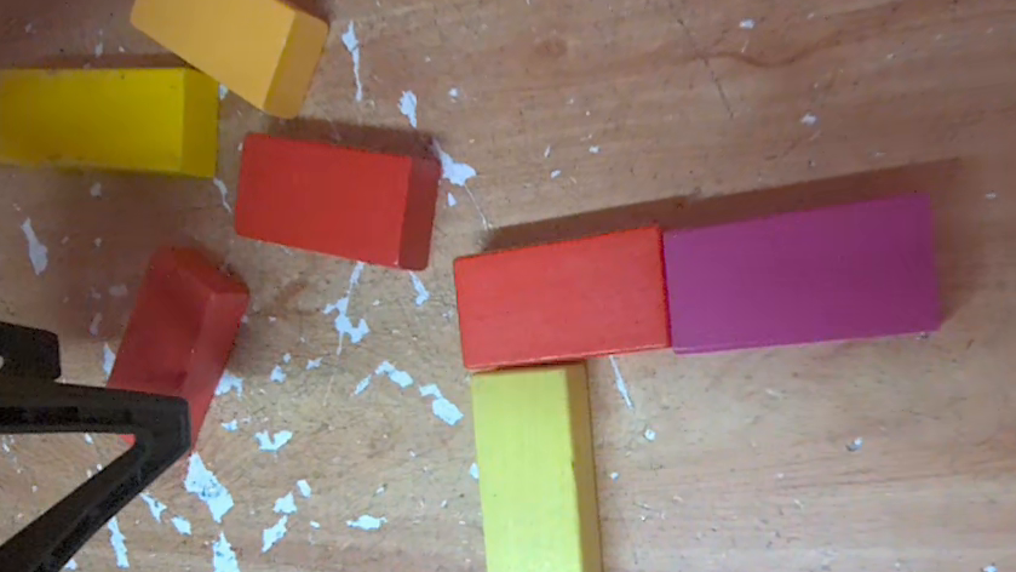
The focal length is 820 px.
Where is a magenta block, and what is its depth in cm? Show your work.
Pixel: (826, 272)
Edge pixels: (667, 290), (935, 261)
Apparent size = sqrt((935 - 667)**2 + (290 - 261)**2) = 270 px
Physical size ~ 6.0 cm
Distance from the camera = focal length * physical size / apparent size = 820 * 6.0 / 270 = 18.2 cm
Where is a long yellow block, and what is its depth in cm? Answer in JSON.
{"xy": [131, 120], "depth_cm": 25.6}
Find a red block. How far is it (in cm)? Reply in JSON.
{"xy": [333, 201], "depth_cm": 23.2}
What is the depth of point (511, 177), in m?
0.229
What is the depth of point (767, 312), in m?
0.190
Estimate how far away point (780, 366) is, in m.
0.205
